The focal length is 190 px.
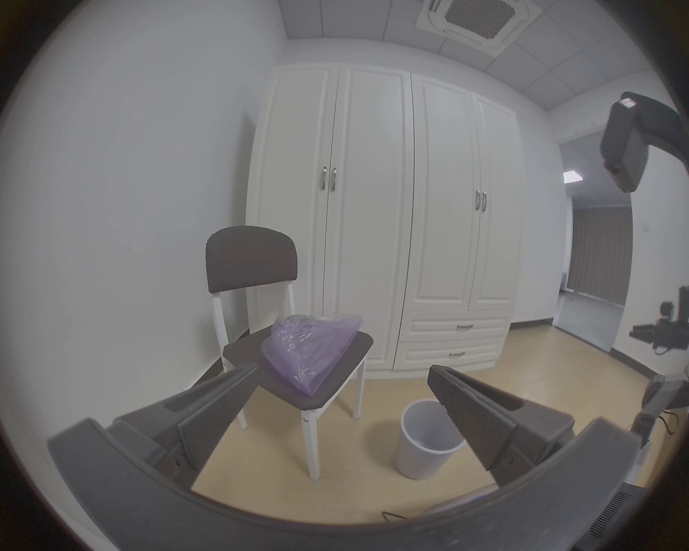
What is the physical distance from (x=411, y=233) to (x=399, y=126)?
0.54 metres

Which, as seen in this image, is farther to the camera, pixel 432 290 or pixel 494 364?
pixel 494 364

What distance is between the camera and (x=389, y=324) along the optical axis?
918 mm

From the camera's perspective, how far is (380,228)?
2.734ft

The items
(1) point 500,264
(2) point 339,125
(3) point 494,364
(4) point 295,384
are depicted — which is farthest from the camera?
(3) point 494,364

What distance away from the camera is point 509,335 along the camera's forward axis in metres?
1.46

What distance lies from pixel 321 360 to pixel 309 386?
67 millimetres

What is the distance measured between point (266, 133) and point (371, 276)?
88.2 cm

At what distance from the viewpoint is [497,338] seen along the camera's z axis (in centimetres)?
95.8

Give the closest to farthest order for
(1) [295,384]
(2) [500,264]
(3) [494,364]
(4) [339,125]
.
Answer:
1. (1) [295,384]
2. (4) [339,125]
3. (2) [500,264]
4. (3) [494,364]

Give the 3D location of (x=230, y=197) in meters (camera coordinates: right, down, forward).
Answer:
(-0.685, -0.477, 0.967)

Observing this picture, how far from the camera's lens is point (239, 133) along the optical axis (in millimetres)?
901

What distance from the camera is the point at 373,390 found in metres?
0.90

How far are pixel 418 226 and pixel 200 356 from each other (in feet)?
4.12

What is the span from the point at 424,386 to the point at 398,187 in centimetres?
107.6

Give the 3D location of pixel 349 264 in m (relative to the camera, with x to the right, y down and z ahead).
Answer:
(0.023, -0.053, 0.860)

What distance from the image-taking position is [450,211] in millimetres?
822

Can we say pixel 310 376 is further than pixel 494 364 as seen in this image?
No

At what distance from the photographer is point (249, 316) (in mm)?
894

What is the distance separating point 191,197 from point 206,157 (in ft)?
0.76

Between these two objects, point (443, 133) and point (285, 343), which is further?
point (443, 133)

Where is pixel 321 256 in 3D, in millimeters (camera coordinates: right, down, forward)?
(-106, -91, 850)

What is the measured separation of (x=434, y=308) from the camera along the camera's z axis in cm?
90.9
